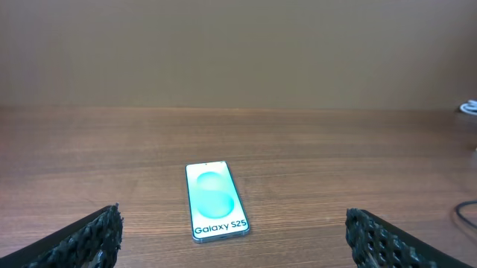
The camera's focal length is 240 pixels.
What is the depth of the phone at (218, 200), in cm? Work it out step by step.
Physical size ≈ 6.7 cm
Edges: (189, 204), (239, 198)
Size in the image = √((239 − 189)² + (204 − 198)²) = 50 px
Distance from the camera = focal length × physical size / size in the image = 240 × 6.7 / 50 = 32.2 cm
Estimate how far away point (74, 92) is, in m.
0.534
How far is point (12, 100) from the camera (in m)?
0.524
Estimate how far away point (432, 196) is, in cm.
38.1
